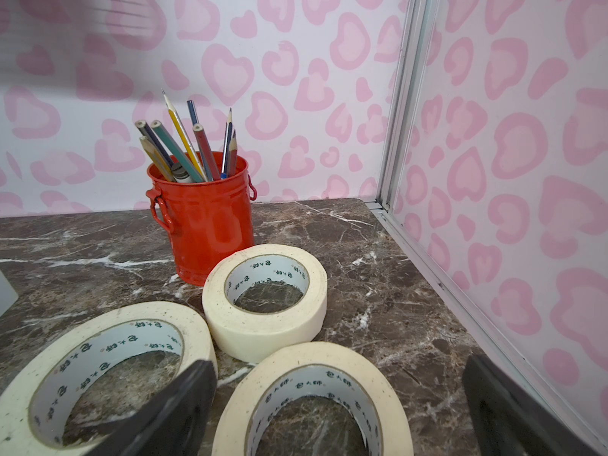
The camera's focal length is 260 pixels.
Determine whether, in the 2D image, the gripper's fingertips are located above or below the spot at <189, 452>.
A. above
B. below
A.

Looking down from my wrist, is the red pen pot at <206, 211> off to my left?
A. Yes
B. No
A.

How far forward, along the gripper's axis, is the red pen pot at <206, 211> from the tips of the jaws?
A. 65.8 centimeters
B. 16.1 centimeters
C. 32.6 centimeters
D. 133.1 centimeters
B.

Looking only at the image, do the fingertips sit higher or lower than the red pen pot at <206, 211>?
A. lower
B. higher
A.

